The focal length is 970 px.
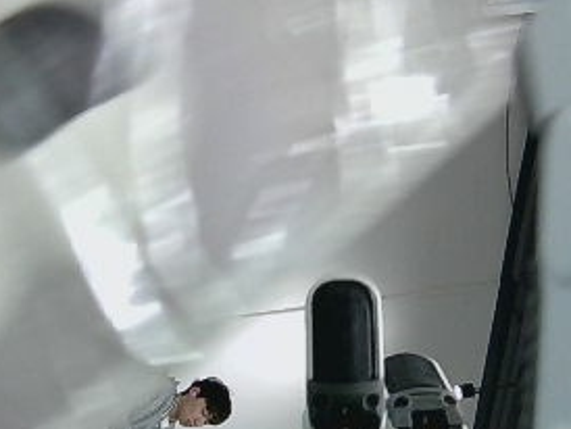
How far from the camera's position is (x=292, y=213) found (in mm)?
184

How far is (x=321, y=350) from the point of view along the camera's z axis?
0.775 feet

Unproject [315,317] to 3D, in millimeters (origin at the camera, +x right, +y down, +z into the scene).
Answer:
(8, 26, 242)

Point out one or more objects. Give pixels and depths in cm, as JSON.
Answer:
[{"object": "box", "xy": [7, 196], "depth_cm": 14.4}]

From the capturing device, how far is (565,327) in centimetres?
7.7

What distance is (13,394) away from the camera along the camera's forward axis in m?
0.152

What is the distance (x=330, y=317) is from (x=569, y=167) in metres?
0.163

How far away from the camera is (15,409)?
154 millimetres

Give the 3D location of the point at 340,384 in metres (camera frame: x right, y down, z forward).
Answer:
(0.013, 0.041, 0.230)

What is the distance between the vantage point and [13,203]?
14.4 centimetres

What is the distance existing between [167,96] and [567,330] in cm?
9.5

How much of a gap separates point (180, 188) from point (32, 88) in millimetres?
30

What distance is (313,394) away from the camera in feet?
0.751

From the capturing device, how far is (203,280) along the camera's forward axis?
0.571ft
